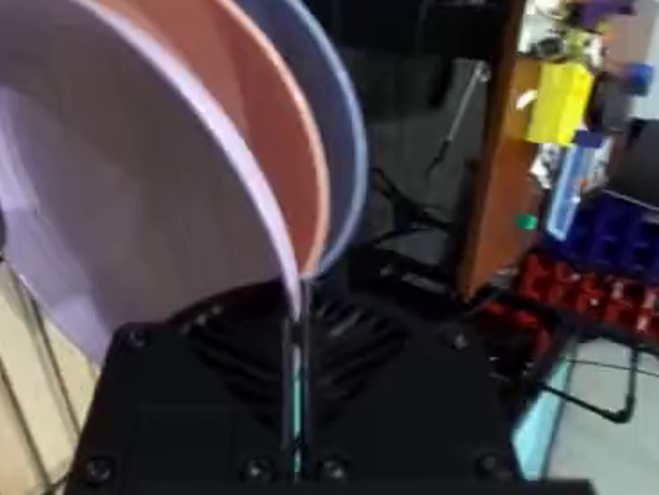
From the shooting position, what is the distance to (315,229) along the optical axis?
0.730ft

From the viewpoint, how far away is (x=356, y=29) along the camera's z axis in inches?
58.79

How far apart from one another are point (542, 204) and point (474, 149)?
2018 millimetres

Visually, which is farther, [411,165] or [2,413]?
[411,165]

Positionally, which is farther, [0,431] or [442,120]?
[442,120]

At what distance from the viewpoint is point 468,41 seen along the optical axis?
4.735 ft

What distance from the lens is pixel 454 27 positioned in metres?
1.452

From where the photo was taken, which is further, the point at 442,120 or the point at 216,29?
the point at 442,120

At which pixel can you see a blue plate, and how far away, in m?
(316, 61), 0.241 m

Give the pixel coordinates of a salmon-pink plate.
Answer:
(218, 81)

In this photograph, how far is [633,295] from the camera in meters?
4.266

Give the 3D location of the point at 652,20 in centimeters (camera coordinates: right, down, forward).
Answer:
(108.7, -76.7, 226.6)

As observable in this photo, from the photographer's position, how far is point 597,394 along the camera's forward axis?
2.774 metres

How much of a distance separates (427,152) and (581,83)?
5.938 ft

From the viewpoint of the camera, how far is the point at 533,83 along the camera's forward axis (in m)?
1.358

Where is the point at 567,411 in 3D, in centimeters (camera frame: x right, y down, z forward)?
(103.1, 71.7, 292.6)

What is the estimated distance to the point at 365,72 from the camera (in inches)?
96.01

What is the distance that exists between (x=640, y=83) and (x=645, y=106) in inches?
33.55

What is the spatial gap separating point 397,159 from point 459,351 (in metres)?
2.791
